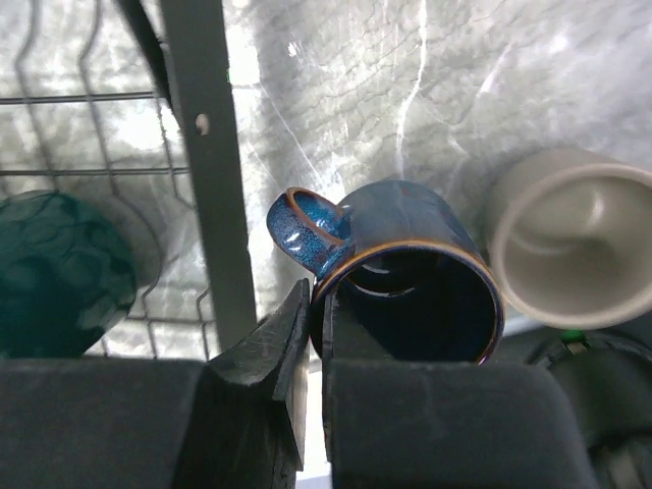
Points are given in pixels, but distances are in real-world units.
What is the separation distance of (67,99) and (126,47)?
0.05 meters

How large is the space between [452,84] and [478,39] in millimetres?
20

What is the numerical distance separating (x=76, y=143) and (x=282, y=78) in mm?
129

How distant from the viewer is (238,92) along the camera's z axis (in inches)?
7.83

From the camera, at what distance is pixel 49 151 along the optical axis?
9.13 inches

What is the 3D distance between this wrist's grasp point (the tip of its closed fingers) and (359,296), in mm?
22

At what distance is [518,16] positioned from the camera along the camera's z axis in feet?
0.54

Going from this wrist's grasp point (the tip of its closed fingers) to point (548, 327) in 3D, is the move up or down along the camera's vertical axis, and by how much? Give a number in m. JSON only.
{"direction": "down", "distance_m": 0.028}

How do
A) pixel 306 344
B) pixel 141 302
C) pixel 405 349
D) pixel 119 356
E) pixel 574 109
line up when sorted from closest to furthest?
pixel 306 344
pixel 405 349
pixel 574 109
pixel 141 302
pixel 119 356

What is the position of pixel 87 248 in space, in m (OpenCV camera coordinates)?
(-0.125, 0.003, 0.201)

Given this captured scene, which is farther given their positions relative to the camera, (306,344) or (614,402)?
(614,402)

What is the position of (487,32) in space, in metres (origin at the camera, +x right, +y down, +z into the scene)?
(0.065, -0.090, 0.169)

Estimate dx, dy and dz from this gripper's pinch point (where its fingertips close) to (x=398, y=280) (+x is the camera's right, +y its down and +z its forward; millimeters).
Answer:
(33, -2, 21)

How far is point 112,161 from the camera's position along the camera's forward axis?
22.6 centimetres

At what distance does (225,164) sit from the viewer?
180 millimetres

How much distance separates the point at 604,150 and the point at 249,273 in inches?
7.22

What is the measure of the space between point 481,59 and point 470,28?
0.55 inches

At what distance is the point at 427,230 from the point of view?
12.4 centimetres

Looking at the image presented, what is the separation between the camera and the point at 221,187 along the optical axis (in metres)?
0.18

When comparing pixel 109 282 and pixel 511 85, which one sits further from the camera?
pixel 109 282

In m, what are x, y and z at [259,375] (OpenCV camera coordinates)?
(-0.012, 0.022, 0.066)

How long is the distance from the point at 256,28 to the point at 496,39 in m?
0.11

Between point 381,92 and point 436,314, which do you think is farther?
point 381,92

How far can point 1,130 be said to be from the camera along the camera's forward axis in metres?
0.23

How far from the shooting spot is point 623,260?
0.17 metres

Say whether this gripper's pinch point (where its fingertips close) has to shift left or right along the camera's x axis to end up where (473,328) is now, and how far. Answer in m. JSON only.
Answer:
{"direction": "right", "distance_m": 0.055}

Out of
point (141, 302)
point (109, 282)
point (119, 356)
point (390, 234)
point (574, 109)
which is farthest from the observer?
point (119, 356)
